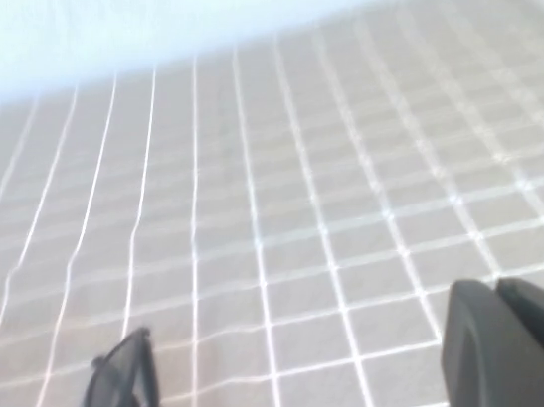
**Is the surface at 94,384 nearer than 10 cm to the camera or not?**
No.

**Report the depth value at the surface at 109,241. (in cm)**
48.7 cm.

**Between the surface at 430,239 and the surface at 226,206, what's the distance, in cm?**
16.8 cm.

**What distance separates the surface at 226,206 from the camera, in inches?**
19.6 in.

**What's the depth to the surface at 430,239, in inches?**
16.6 in.

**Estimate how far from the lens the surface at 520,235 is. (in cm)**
40.8 cm.

